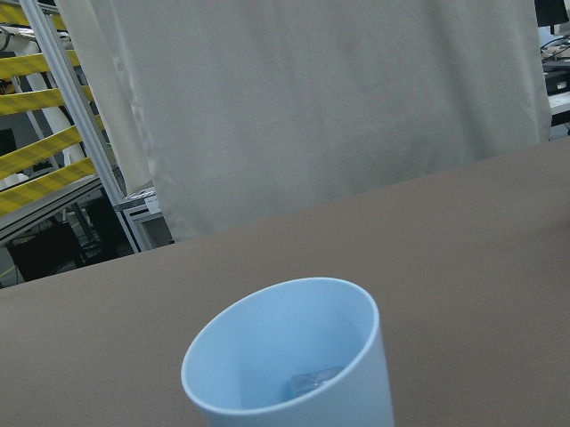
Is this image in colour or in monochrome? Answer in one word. Colour
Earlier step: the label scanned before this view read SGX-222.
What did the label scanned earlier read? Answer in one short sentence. The label read SGX-222.
closer one? the cup located at x=294, y=357 / point x=161, y=45 the cup located at x=294, y=357
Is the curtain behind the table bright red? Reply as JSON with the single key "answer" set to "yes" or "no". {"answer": "no"}
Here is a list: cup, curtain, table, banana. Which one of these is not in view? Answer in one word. Banana
